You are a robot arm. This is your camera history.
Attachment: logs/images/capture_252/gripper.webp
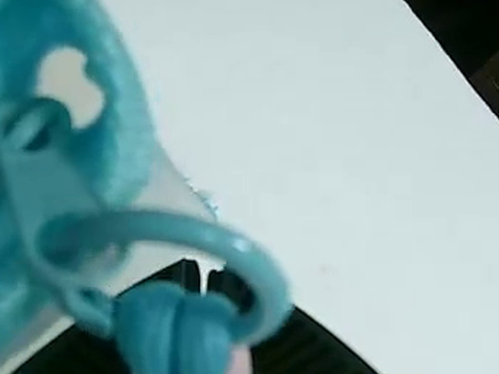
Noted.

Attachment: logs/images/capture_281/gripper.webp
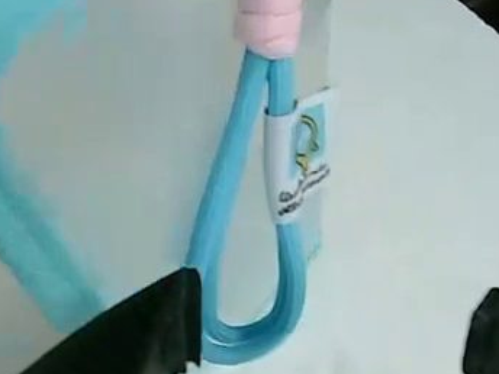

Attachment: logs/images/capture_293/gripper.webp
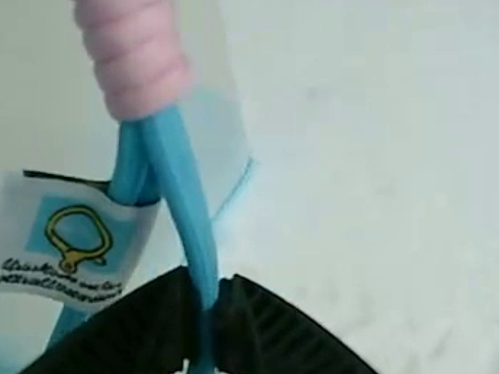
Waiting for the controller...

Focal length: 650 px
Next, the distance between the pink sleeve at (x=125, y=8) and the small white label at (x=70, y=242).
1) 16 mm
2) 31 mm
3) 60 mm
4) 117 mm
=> 3)
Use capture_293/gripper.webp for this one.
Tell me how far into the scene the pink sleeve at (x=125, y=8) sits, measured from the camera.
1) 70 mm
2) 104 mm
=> 2)
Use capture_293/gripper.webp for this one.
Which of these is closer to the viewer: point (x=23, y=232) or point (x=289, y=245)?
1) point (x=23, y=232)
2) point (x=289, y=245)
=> 1)
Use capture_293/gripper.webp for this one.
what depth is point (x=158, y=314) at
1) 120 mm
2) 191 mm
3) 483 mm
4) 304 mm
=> 1)
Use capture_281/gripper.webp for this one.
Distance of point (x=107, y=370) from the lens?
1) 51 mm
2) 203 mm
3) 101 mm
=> 3)
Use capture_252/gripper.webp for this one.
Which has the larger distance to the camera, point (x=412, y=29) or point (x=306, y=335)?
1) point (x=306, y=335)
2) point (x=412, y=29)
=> 2)
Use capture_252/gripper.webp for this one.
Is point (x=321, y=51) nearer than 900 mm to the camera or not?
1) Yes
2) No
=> 1)
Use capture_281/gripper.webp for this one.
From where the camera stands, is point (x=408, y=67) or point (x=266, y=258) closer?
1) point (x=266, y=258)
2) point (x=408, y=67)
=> 1)
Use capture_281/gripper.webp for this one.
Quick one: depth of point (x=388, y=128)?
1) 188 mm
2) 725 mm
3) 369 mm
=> 3)
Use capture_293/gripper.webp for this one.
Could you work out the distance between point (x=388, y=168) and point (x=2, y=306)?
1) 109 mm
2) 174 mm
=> 2)
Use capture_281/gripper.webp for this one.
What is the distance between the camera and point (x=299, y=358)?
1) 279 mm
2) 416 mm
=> 1)
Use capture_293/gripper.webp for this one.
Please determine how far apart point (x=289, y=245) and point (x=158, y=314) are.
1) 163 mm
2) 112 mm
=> 1)
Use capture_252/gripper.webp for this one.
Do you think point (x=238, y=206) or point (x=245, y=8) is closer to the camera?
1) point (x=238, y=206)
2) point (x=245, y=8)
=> 1)
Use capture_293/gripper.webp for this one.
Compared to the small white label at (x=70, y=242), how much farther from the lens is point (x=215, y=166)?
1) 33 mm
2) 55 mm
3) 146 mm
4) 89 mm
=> 3)
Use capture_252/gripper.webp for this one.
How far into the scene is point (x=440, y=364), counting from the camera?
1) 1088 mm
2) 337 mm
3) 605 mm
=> 2)
